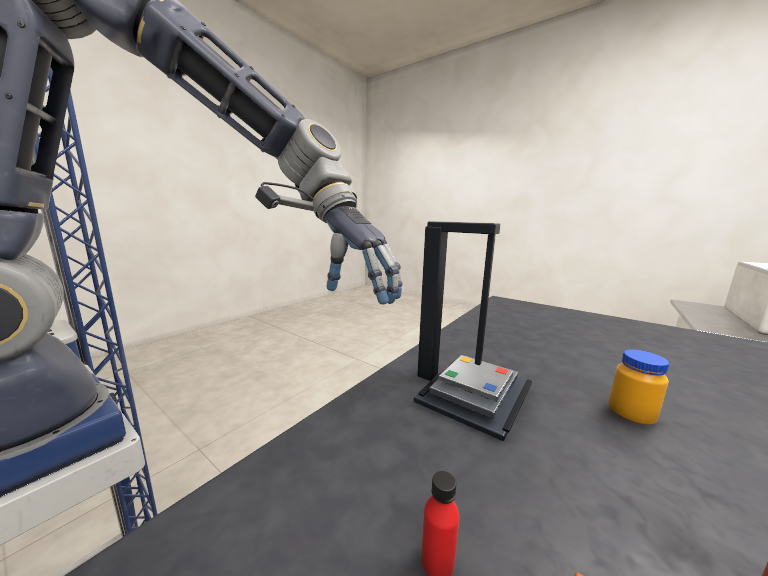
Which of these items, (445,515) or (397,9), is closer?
(445,515)

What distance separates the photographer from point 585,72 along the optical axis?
111.58 inches

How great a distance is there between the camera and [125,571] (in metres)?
0.308

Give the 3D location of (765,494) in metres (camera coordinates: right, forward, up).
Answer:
(0.536, 0.412, -0.290)

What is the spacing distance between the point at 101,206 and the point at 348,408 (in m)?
2.837

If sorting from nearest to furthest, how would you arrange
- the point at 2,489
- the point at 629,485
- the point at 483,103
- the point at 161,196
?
1. the point at 2,489
2. the point at 629,485
3. the point at 161,196
4. the point at 483,103

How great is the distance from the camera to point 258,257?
337.2cm

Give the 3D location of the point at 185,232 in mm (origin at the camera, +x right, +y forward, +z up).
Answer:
(-1858, 2744, 520)

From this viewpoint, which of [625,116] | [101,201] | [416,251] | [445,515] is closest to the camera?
[445,515]

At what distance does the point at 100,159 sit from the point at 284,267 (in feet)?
6.082

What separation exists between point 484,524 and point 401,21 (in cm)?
403.5

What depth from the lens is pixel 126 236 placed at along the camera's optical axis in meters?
2.409

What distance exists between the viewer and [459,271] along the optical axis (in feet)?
13.000

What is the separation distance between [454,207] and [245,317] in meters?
2.904

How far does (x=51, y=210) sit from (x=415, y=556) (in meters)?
0.799

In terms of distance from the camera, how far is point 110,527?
3.584 feet

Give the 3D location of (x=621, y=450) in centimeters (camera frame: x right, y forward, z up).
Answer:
(39.3, 48.5, -26.9)

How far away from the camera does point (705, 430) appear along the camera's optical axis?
53.6 cm

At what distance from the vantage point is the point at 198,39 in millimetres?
339

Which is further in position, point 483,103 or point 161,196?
point 483,103

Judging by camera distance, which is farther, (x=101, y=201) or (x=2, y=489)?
(x=101, y=201)

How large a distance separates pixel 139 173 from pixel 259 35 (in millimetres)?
1891

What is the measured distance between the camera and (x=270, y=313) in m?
3.476
